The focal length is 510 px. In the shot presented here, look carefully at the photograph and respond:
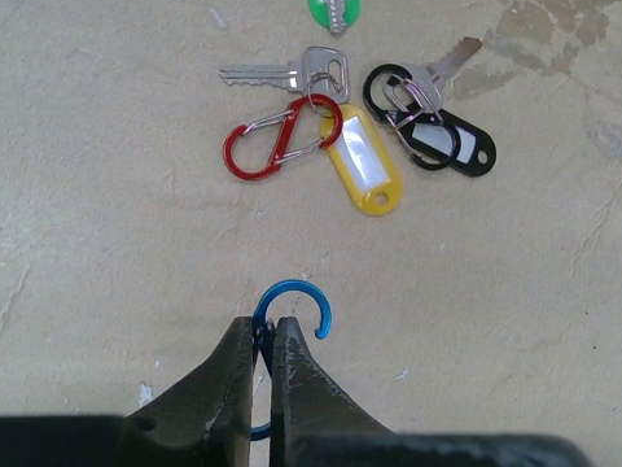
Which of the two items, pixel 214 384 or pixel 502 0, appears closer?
pixel 214 384

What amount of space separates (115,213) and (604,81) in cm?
23.4

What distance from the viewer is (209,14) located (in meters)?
0.200

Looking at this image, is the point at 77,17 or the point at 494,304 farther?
the point at 494,304

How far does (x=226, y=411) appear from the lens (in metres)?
0.079

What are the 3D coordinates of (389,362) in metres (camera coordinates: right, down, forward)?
(0.034, 0.056, 0.219)

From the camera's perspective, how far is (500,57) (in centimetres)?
23.4

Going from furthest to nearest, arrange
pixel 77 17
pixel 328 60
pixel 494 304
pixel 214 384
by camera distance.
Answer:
pixel 494 304 → pixel 328 60 → pixel 77 17 → pixel 214 384

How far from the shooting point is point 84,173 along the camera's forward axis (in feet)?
0.615

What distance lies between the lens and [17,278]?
18.1 centimetres

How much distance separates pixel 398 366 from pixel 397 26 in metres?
0.147

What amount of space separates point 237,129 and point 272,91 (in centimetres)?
2.3

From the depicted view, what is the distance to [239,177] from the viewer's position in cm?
19.9

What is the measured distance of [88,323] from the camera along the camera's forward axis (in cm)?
18.7

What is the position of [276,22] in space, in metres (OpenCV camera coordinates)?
(-0.014, -0.086, 0.207)

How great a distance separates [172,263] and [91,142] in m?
0.055

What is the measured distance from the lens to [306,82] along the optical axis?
0.208 m

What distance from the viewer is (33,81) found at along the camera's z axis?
18.3 cm

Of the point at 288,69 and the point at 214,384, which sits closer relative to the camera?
the point at 214,384

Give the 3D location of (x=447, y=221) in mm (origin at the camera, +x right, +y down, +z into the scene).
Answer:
(61, -5, 226)

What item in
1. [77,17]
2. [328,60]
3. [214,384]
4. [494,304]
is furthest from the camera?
[494,304]

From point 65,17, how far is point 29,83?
28 millimetres

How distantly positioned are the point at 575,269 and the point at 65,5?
0.249m
